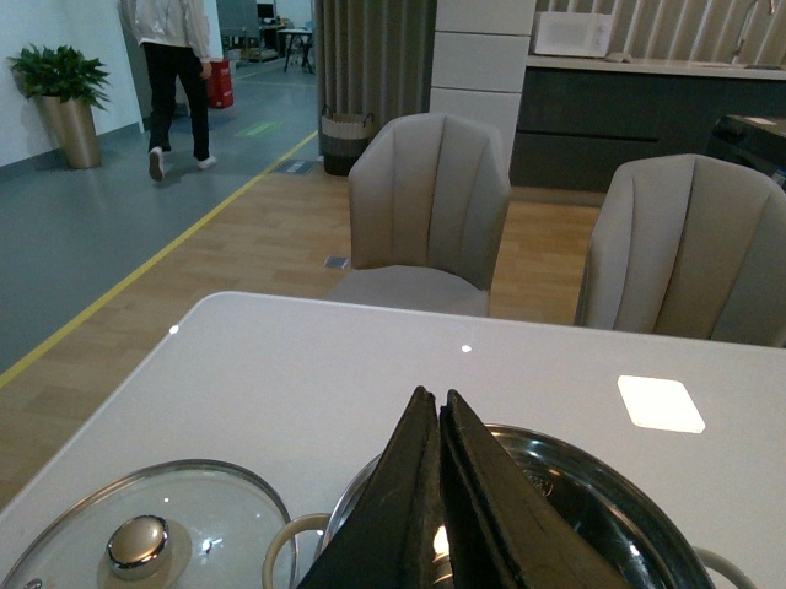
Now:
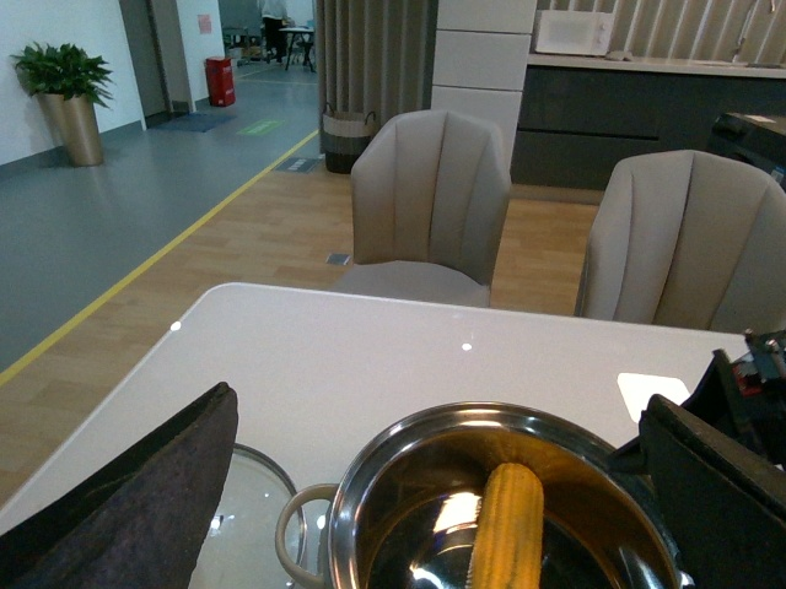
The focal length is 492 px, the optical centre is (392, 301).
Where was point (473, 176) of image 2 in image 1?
[472, 180]
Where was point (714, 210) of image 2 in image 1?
[716, 215]
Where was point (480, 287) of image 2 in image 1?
[479, 292]
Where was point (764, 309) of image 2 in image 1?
[767, 316]
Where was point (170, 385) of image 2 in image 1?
[161, 400]
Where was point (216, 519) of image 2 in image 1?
[204, 545]
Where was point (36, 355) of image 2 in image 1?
[31, 360]
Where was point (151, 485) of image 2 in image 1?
on the gripper
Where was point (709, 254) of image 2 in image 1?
[711, 260]
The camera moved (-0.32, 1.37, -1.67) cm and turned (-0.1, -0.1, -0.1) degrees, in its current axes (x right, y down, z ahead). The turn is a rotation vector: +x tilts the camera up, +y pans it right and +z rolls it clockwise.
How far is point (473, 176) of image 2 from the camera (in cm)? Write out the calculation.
Match in image 1: (472, 180)
Lens distortion: small
Corrected for the turn = (472, 180) rotated by (0.1, 0.1, 0.1) degrees = (473, 179)
Shift in y = 179 - 176 = 3 px, too small to triangulate
Depth ≈ 141.5 cm
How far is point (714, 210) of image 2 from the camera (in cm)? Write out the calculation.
Match in image 1: (716, 215)
Lens distortion: small
Corrected for the turn = (716, 215) rotated by (0.1, 0.1, 0.1) degrees = (717, 215)
Shift in y = 215 - 210 = 5 px, too small to triangulate
Depth ≈ 109.6 cm
